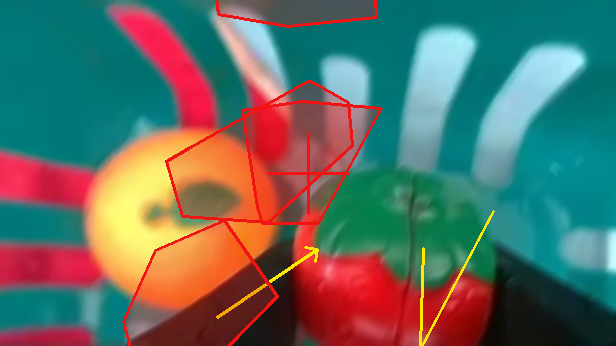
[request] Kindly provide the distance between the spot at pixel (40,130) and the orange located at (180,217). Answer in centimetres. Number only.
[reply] 6.0
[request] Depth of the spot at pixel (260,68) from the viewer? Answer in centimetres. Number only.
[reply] 13.8
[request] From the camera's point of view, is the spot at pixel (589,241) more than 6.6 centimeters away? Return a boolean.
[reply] true
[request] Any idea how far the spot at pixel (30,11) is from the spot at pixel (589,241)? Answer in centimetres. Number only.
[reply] 17.3
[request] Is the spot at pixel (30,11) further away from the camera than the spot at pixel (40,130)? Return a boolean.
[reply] false
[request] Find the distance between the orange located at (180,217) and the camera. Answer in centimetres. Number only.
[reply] 11.8
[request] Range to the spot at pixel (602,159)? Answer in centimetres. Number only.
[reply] 12.9
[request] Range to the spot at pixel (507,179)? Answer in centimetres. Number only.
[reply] 15.3
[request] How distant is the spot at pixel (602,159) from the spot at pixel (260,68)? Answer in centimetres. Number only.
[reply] 10.6
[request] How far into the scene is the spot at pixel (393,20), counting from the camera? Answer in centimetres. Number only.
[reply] 10.5
